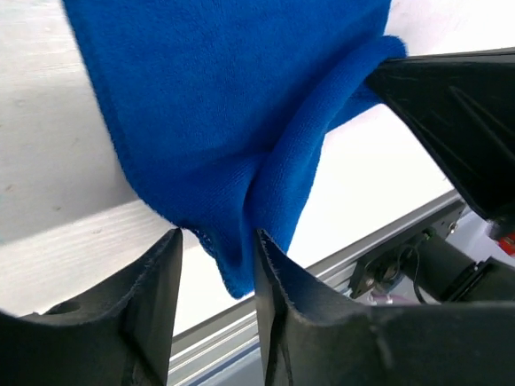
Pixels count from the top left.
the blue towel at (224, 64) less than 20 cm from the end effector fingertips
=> Yes.
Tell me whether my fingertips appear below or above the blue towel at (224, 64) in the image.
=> Below.
